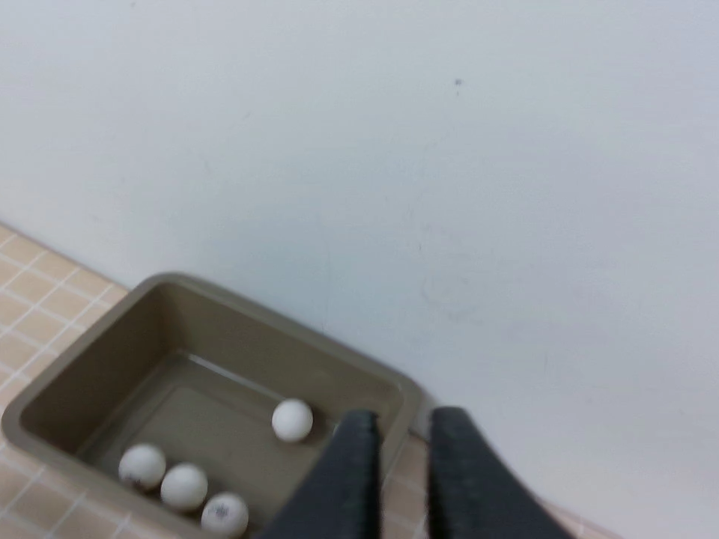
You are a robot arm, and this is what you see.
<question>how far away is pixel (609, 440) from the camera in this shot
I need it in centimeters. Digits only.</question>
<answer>58.4</answer>
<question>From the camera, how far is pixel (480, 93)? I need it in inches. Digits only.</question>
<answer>17.2</answer>
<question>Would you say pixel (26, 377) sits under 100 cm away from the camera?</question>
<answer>yes</answer>
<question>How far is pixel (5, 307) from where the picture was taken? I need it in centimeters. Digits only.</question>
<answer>76.6</answer>
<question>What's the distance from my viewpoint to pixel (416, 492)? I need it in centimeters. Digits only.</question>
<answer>66.7</answer>
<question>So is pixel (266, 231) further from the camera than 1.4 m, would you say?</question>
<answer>no</answer>
